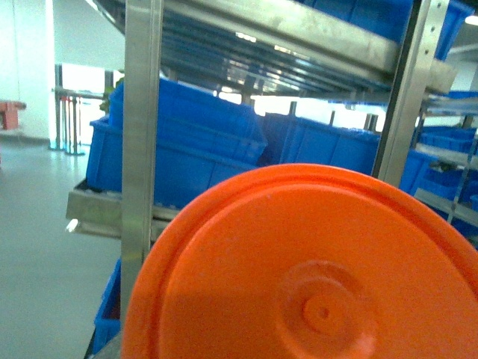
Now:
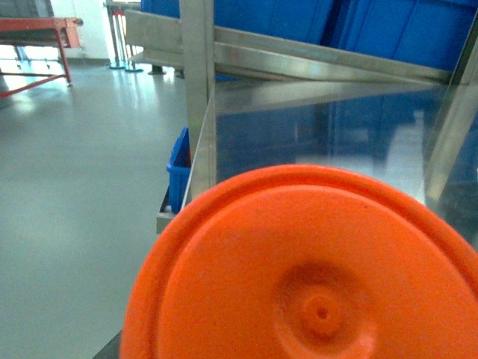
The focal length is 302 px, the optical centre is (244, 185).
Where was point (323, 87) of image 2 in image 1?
hidden
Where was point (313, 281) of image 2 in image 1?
moved
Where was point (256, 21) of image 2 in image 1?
[192, 192]
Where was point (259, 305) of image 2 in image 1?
moved
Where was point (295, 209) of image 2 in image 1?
moved
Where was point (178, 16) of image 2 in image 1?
[120, 189]
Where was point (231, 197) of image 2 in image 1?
moved
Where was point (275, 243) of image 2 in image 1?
moved
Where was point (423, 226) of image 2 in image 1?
on the gripper
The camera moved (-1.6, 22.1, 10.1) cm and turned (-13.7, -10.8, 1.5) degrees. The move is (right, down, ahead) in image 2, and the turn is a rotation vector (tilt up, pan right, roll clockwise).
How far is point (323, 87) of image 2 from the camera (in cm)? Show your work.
In image 1: hidden, so can't triangulate
Estimated depth: about 62.8 cm
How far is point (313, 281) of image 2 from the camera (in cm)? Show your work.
In image 1: it moved, so can't triangulate
Estimated depth: about 7.2 cm
